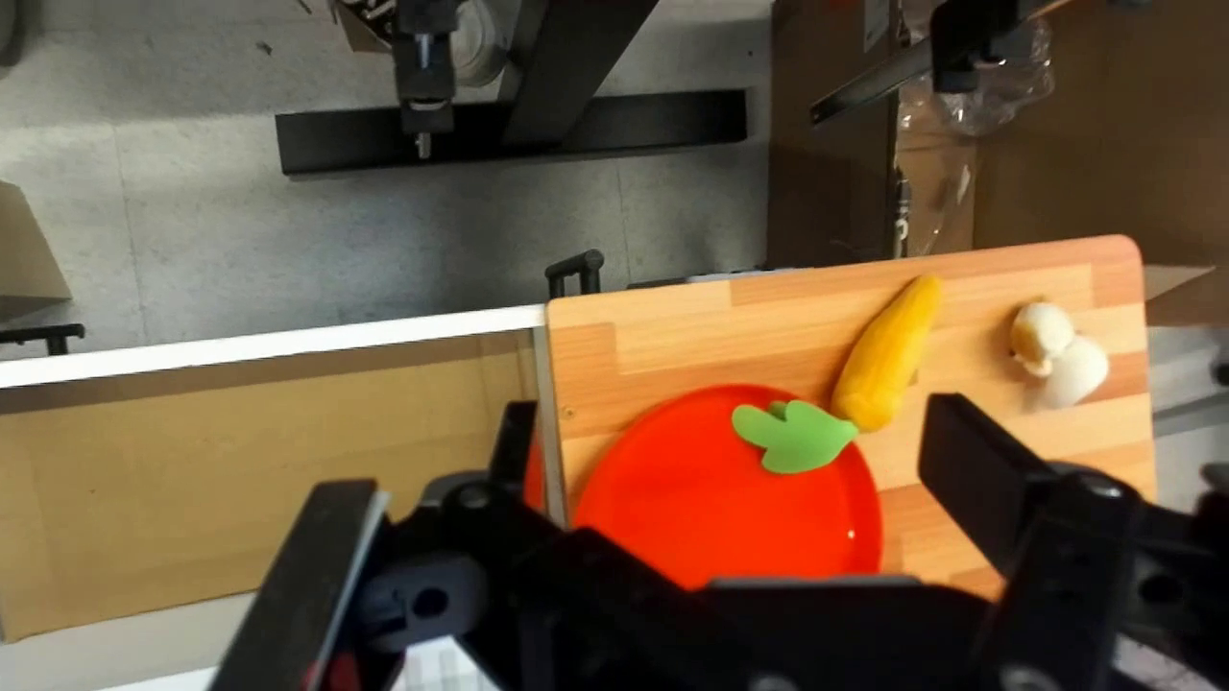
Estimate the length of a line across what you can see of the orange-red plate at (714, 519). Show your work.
Real size ≈ 17.0 cm
Edges: (582, 497), (869, 474)
Size in pixels = √((869 - 582)² + (497 - 474)²) = 288 px
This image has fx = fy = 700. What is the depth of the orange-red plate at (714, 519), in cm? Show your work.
Depth = focal length · real size / size in pixels = 700 · 17.0 / 288 = 41.3 cm
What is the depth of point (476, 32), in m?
0.673
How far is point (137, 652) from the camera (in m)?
0.373
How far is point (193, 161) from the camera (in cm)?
86.2
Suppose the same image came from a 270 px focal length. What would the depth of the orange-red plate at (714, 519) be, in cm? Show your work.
Depth = focal length · real size / size in pixels = 270 · 17.0 / 288 = 15.9 cm
